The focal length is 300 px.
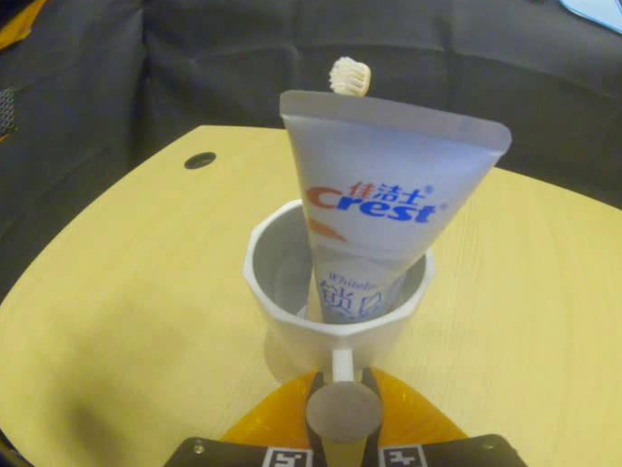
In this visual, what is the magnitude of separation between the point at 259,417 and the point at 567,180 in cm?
60.0

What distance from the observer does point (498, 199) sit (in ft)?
1.038

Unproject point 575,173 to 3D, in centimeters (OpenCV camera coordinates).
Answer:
(47.5, -13.7, 35.7)

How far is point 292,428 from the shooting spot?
0.079 meters

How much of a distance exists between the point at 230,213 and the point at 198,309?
0.134 meters

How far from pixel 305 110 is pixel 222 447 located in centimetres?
10.6

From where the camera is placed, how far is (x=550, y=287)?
8.25 inches

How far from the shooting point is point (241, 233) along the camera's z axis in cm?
29.5

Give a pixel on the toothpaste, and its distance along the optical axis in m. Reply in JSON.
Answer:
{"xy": [386, 196], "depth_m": 0.065}

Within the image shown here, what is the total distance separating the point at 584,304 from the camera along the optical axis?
185mm

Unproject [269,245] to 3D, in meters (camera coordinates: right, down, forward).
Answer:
(-0.020, 0.006, 0.137)

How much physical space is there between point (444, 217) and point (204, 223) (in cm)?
28.6

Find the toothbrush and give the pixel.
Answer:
(350, 76)

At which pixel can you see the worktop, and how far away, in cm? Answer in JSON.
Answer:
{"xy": [558, 296], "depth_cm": 20.0}

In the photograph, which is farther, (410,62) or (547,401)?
(410,62)

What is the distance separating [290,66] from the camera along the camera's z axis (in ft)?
1.678

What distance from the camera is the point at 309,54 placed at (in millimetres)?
480

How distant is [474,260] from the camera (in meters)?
0.247

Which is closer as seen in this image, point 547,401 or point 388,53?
point 547,401
